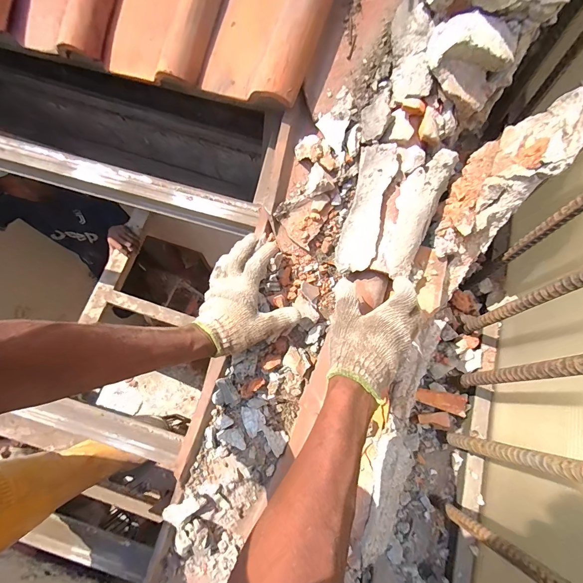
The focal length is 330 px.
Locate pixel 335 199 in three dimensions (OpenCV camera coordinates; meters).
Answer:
(0.067, -0.141, 0.500)

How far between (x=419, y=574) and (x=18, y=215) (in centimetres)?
184.9

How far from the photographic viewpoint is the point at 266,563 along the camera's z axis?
0.242 m

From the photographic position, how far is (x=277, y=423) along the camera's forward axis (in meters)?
0.527

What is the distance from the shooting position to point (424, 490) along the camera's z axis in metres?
0.574

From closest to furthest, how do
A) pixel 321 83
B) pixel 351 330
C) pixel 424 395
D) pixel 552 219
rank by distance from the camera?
pixel 351 330
pixel 552 219
pixel 321 83
pixel 424 395

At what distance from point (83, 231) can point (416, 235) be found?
1.622 m

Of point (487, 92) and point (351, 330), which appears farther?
point (487, 92)

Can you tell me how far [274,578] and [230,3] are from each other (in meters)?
0.727

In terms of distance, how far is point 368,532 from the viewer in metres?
0.496

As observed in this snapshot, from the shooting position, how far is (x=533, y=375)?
40.8 centimetres

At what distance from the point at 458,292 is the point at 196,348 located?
0.503 meters

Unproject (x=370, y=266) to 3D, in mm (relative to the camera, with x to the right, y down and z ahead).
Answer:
(115, -36, 472)

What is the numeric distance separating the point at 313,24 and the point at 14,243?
64.04 inches

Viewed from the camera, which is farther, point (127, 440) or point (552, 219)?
point (127, 440)

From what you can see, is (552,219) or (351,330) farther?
(552,219)

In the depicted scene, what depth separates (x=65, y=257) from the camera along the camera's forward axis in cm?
163.9

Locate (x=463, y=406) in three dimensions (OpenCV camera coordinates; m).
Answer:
(0.325, 0.217, 0.616)

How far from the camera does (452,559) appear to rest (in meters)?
0.554

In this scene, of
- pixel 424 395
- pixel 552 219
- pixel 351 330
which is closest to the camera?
pixel 351 330

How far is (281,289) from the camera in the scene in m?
0.516

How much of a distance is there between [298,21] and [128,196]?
1.259ft

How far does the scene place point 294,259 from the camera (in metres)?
0.513
